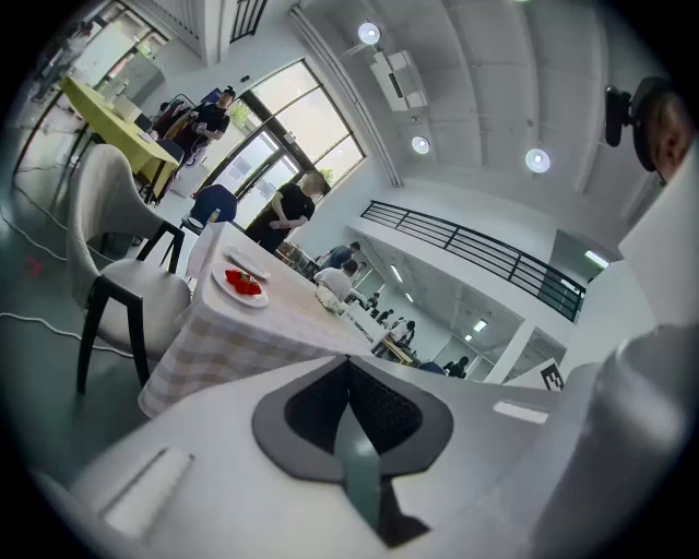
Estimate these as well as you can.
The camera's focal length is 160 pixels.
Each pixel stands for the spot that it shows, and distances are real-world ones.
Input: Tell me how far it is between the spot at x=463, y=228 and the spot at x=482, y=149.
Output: 7.9 feet.
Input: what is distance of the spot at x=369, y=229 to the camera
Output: 16.9 feet.
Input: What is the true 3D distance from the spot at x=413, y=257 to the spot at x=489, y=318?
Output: 8.7 feet.
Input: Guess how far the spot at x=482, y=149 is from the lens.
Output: 9.9 feet.
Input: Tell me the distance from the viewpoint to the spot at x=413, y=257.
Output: 13.1 feet.
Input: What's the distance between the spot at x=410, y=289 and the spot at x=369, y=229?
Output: 8.3 feet.
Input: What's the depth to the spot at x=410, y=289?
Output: 18.6 feet.
